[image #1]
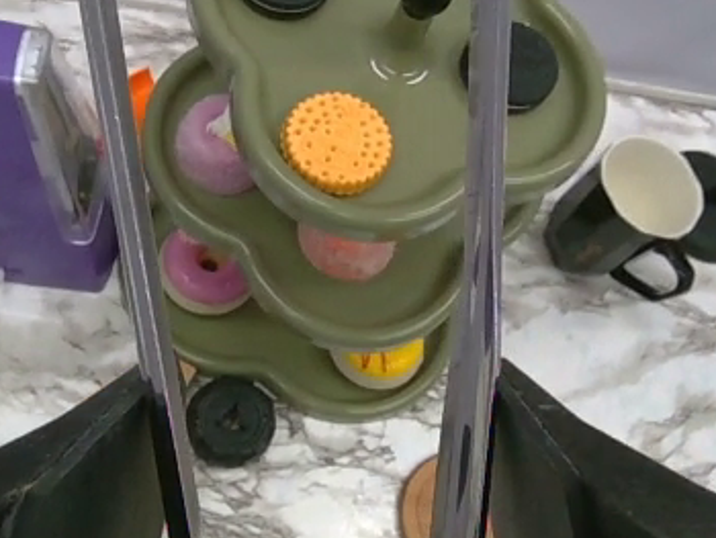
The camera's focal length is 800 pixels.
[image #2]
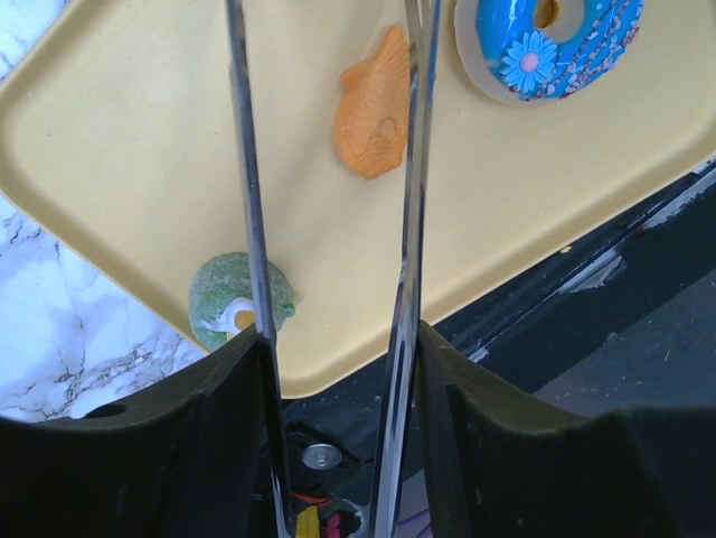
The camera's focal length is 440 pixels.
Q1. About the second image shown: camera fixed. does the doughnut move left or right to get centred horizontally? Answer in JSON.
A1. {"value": "left"}

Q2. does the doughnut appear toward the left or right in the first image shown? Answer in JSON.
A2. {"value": "left"}

